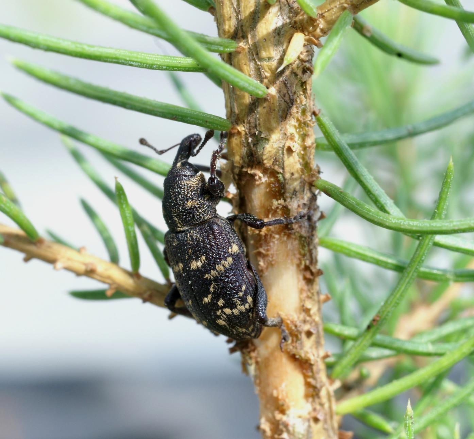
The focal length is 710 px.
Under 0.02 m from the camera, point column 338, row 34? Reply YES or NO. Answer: NO.
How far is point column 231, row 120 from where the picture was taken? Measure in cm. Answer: Roughly 4.3 cm from the viewpoint.
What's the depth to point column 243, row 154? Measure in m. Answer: Maybe 0.043 m.
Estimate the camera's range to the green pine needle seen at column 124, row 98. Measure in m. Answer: The depth is 0.041 m.
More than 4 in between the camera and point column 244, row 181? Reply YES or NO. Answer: NO.
